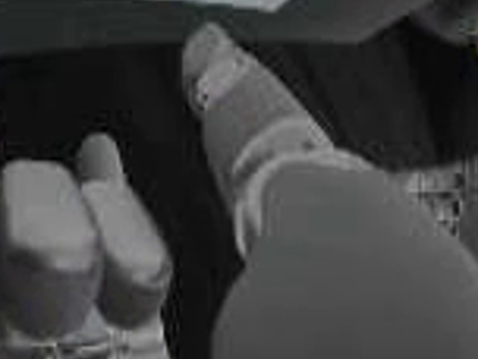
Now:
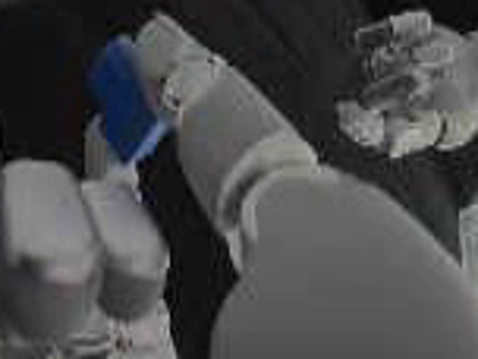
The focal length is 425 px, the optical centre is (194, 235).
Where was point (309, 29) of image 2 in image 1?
[368, 132]
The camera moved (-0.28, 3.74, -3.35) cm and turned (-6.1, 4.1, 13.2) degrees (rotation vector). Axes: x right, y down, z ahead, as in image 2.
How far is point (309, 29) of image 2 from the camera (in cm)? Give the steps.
Same point in image 1: (368, 132)
Lens distortion: too large to triangulate
Depth by eye ≈ 165.9 cm
